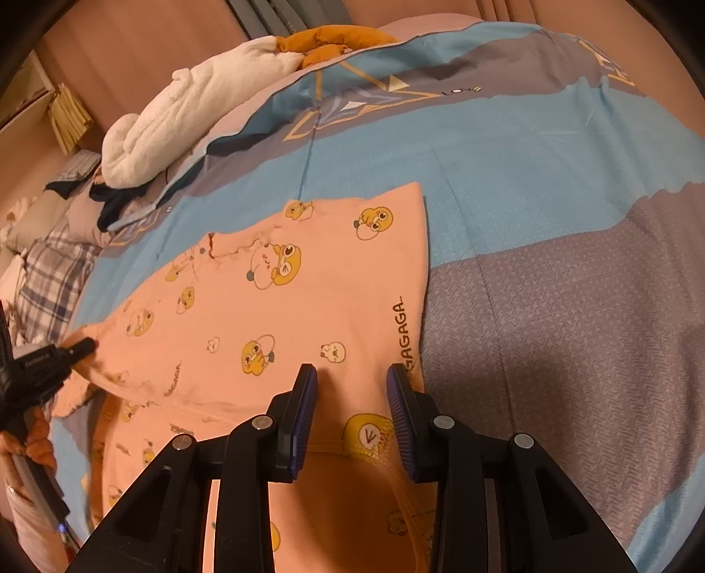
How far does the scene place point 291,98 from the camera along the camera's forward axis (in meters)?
0.365

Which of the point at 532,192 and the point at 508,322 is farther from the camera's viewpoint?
the point at 532,192

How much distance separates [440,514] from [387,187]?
207 mm

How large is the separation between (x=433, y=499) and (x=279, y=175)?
12.97 inches

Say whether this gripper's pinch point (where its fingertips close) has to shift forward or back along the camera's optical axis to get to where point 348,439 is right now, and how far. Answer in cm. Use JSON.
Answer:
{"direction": "back", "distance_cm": 2.0}

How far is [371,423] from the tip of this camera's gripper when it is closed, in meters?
0.026

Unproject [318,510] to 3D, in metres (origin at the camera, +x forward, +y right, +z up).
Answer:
(0.096, -0.015, -0.093)

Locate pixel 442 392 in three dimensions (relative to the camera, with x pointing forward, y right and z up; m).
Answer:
(0.109, 0.039, -0.039)

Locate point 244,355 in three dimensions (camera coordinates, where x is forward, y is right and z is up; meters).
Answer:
(0.158, -0.067, -0.032)

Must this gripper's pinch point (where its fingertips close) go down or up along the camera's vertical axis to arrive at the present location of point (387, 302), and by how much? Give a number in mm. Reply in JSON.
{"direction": "up", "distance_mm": 37}

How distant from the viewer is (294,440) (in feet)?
0.237

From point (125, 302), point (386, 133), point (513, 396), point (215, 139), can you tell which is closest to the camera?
point (513, 396)

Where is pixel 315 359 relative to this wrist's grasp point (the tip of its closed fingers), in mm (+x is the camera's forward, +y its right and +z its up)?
(8, -20, 8)

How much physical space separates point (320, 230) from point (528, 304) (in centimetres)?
14.0

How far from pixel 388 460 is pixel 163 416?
17.6 centimetres

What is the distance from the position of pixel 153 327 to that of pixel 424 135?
1.095ft

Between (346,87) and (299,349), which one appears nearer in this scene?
(299,349)

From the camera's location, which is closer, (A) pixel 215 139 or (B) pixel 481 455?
(B) pixel 481 455

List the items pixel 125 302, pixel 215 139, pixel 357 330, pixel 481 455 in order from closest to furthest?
1. pixel 481 455
2. pixel 357 330
3. pixel 125 302
4. pixel 215 139

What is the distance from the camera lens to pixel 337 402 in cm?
12.0

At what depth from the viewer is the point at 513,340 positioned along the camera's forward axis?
0.352 ft

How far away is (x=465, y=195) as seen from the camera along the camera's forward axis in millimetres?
164

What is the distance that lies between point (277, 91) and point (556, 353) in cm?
51.4

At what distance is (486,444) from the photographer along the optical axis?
0.067 metres

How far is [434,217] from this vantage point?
164mm

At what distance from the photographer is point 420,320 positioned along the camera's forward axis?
0.127 meters

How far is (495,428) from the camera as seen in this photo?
9.2 cm
